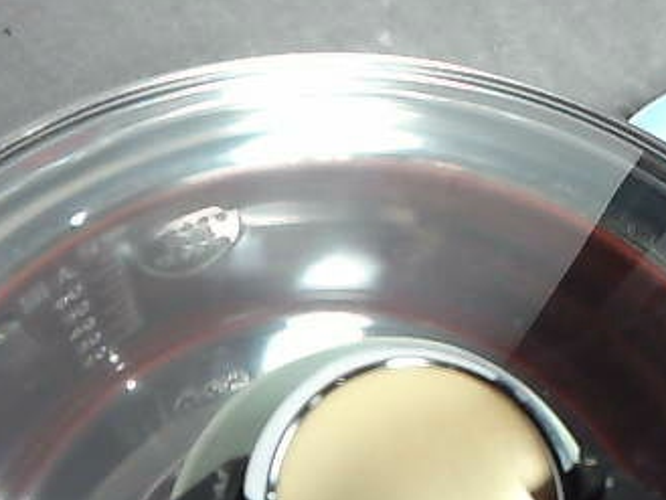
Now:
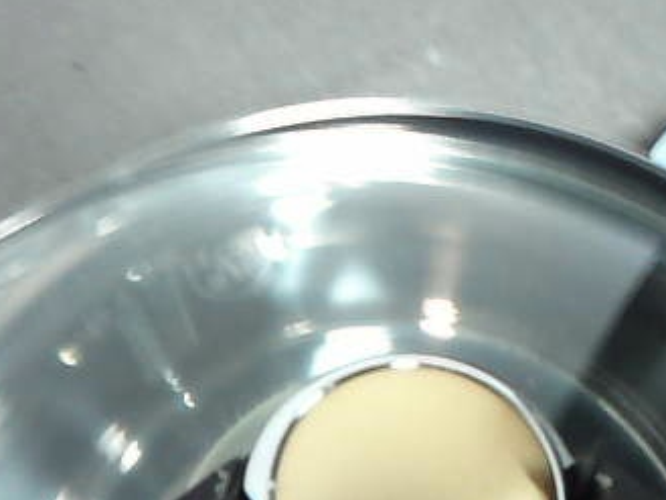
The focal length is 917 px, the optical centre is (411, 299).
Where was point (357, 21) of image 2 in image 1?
out of view
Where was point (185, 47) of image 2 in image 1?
[123, 16]
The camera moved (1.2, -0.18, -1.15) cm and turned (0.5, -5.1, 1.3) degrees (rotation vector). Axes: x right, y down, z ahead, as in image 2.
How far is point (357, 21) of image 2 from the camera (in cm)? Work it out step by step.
In image 1: out of view, so can't triangulate
Depth by eye ≈ 43.5 cm
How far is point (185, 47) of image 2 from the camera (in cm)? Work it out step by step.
In image 1: (123, 16)
Lens distortion: small
Corrected for the turn = (123, 16) rotated by (-0.5, 5.1, -1.3) degrees = (205, 37)
Parallax in x = 205 − 185 = 20 px
Pixels from centre = 205 − 411 = -206 px
Depth = (focal length × move right − pixels from centre × move ahead) ÷ parallax = (917 × 1.2 − (-206) × (-1.15)) ÷ 20 = (1100.4 − 236.9) ÷ 20 = 863.5 ÷ 20 = 43.2 cm
